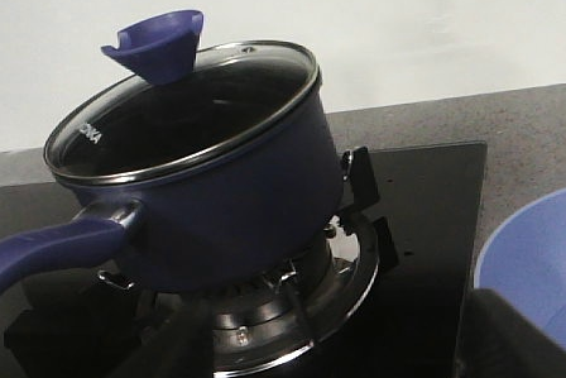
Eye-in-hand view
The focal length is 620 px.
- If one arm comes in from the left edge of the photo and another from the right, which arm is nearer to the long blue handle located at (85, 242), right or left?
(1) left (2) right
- (1)
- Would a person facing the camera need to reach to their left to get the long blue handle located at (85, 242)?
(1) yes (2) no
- (2)
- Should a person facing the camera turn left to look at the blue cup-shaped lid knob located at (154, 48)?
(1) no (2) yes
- (1)
